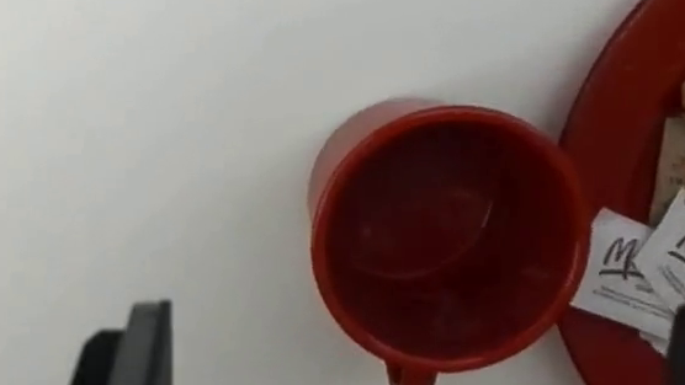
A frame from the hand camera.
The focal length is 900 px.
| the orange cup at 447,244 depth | 39 centimeters |
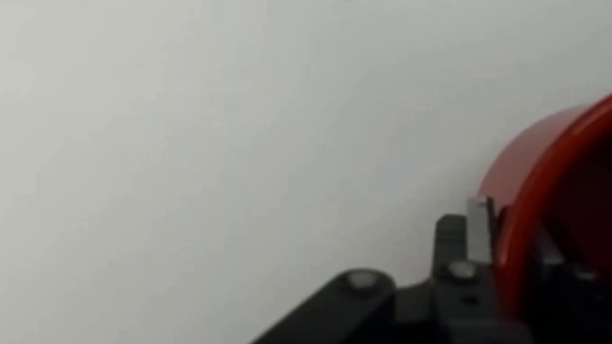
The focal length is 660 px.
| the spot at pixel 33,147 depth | 25 centimeters |
